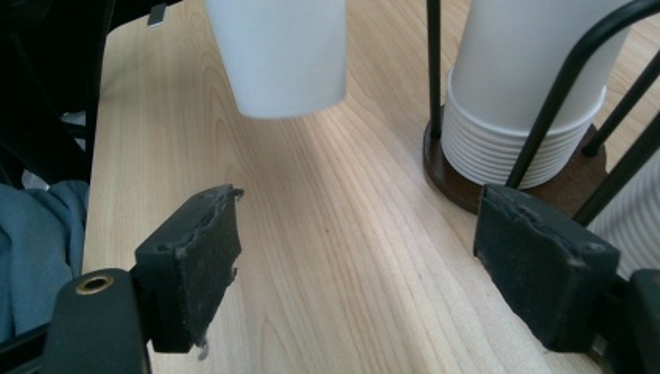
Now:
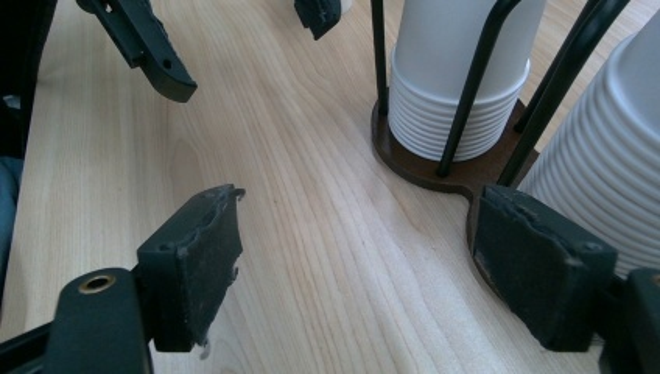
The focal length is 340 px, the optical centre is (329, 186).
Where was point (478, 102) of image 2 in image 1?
[551, 133]
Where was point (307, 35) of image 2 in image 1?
[351, 52]
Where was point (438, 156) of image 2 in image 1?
[498, 185]
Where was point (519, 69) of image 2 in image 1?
[594, 95]
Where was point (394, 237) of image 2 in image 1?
[452, 271]
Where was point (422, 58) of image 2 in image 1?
[484, 88]
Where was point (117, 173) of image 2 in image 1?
[173, 201]
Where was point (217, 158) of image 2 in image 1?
[267, 184]
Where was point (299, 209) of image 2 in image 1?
[351, 239]
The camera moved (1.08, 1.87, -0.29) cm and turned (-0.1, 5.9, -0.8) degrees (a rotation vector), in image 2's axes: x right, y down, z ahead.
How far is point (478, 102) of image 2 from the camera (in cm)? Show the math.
In image 1: (551, 133)
Lens distortion: small
With the camera's turn undone = (551, 133) rotated by (0.1, -5.9, 0.8) degrees = (505, 138)
Shift in y = 138 - 102 = 36 px
Pixels from centre = 138 - 186 = -48 px
Depth = (focal length × move down - pixels from centre × move ahead) / shift = (340 × 1.87 - (-48) × (-0.29)) / 36 = (635.8 - 13.92) / 36 = 621.88 / 36 = 17.3 cm
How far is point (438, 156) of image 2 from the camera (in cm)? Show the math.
In image 1: (498, 185)
Lens distortion: small
With the camera's turn undone = (498, 185) rotated by (0.1, -5.9, 0.8) degrees = (456, 186)
Shift in y = 186 - 156 = 30 px
Pixels from centre = 186 - 186 = 0 px
Depth = (focal length × move down - pixels from centre × move ahead) / shift = (340 × 1.87 - 0 × (-0.29)) / 30 = (635.8 - 0) / 30 = 635.8 / 30 = 21.2 cm
